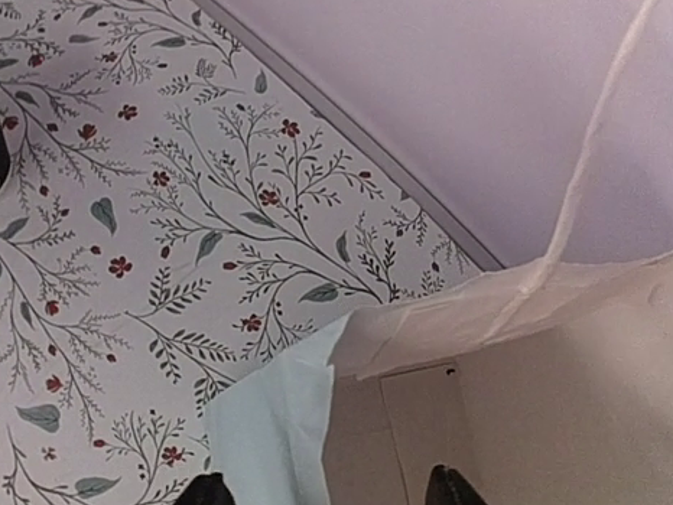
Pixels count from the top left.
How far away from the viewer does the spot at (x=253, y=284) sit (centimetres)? 36.9 cm
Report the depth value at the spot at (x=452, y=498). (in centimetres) 7.7 cm
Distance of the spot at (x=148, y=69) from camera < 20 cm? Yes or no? No
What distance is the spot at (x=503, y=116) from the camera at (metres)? 0.359 m
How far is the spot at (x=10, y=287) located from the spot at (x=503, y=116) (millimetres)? 397 mm
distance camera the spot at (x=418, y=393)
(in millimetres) 369 mm
